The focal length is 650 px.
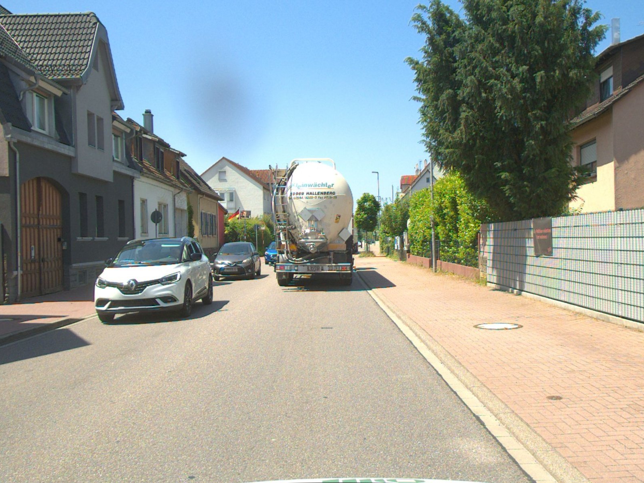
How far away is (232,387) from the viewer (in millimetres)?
6736

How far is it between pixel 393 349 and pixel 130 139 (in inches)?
894

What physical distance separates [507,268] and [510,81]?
5.14 meters

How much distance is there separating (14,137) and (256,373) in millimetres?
13277

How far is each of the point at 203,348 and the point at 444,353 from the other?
3347mm

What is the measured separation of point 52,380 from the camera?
24.8ft

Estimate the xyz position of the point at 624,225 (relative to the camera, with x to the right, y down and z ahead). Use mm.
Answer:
(4775, -244, 10146)

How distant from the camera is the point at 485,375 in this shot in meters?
7.05

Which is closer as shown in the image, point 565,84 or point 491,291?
point 565,84

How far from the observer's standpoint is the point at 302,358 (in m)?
8.42

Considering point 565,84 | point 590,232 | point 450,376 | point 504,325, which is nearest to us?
point 450,376

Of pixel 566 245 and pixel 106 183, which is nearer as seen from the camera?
pixel 566 245

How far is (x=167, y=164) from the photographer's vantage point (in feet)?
129

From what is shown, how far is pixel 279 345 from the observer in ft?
31.0

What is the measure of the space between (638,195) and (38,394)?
21.1 metres

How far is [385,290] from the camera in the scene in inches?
747

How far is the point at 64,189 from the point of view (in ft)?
70.9

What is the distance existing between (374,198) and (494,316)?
4288 cm

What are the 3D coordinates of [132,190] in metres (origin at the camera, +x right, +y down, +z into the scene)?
(-8.48, -2.19, 29.33)

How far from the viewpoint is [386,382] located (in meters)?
6.91

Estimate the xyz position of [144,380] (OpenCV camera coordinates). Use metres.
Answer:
(-1.95, 1.45, 7.20)

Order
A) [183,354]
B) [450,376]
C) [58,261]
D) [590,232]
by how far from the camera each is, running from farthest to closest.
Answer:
[58,261]
[590,232]
[183,354]
[450,376]

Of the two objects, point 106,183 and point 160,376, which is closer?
point 160,376
